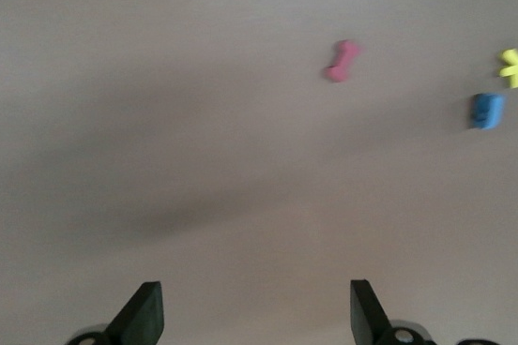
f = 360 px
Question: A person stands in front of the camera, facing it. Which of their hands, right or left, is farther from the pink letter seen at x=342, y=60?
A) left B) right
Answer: B

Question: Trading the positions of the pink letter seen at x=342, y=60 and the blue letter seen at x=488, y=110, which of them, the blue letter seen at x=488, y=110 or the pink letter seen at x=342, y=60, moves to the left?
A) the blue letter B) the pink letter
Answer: A

